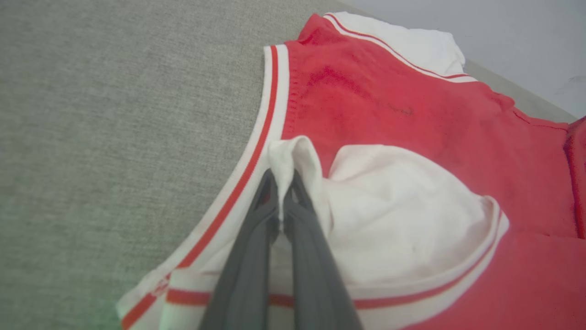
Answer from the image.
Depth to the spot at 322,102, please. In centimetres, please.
13.9 centimetres
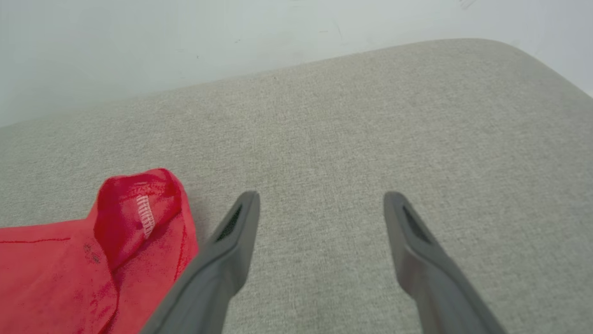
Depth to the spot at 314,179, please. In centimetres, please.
21.3 centimetres
